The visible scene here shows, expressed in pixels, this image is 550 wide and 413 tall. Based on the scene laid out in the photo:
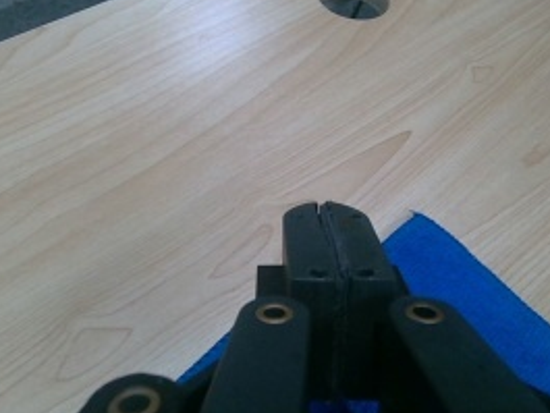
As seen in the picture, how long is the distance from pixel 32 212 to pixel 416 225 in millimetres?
175

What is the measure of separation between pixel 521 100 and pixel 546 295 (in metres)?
0.12

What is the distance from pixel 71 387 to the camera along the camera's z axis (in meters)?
0.16

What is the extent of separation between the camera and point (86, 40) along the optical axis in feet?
0.86

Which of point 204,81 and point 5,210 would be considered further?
point 204,81

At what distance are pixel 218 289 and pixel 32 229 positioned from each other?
0.284 feet

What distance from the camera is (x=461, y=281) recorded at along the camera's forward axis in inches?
7.74

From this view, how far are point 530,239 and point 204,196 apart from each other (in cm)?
15.7

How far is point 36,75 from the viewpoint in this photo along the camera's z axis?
0.801ft

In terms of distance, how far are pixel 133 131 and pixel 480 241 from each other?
178mm

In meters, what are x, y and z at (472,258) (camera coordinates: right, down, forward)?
(0.089, 0.024, 0.203)

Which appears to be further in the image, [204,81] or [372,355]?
[204,81]

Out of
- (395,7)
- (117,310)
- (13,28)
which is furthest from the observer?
(13,28)

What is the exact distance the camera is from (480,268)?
0.659 feet

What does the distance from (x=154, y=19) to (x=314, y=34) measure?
0.10 m

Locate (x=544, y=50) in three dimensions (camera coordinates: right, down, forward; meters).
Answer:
(0.175, -0.101, 0.293)

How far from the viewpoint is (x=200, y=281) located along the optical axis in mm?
190

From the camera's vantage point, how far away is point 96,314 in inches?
7.04

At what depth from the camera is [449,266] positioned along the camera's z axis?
20.0 cm

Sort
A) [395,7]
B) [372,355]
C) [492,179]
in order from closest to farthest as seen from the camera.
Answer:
[372,355] < [492,179] < [395,7]

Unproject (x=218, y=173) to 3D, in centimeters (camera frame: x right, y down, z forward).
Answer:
(-2.7, -1.6, 22.0)

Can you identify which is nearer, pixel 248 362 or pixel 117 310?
pixel 248 362

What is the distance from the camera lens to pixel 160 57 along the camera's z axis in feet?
0.85
